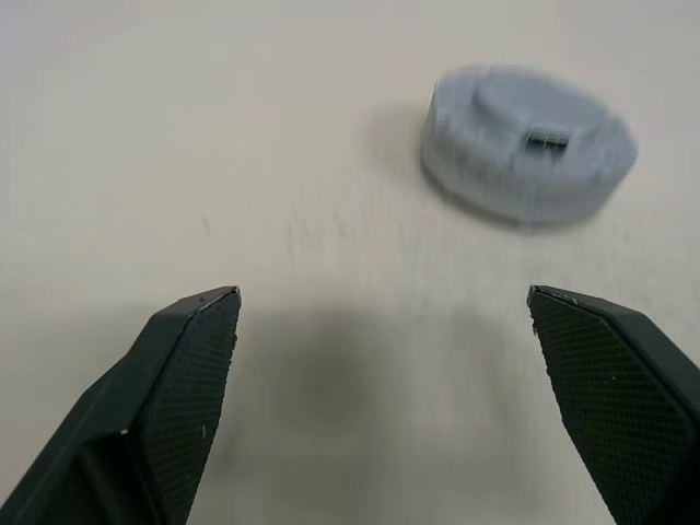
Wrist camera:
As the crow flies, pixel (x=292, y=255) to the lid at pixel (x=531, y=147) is 3.4 in.
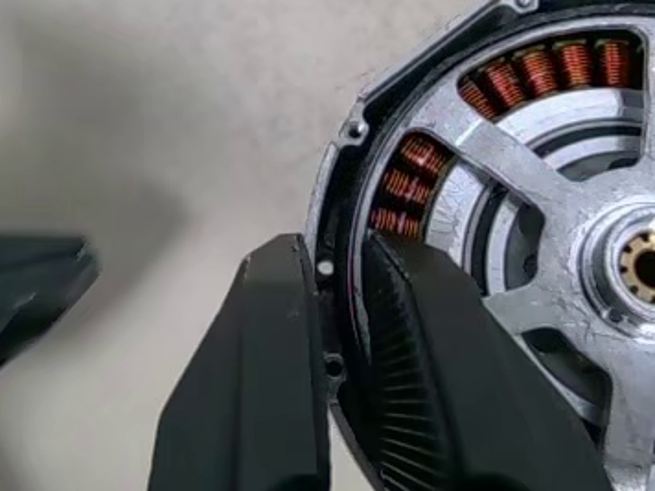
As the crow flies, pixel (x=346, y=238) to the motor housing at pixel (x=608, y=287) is 1.3 in.
